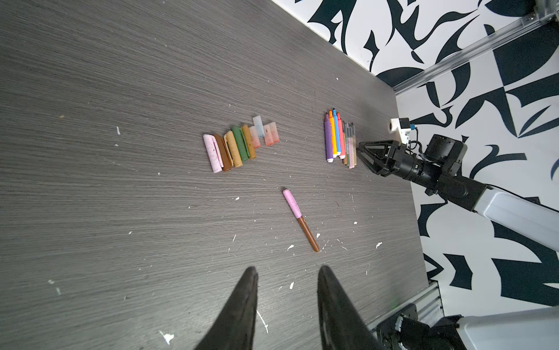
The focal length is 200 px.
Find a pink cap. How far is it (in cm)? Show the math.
Position in the image: (288, 194)
Edges: (285, 189), (299, 217)
Span in pixels = √((299 − 285)² + (217 − 189)²) = 31 px
Real span ≈ 5.7 cm
Distance = focal length × real span / span in pixels = 200 × 5.7 / 31 = 36.8 cm
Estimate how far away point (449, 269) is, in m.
0.687
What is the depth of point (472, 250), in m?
0.642
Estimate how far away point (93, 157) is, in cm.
23.0
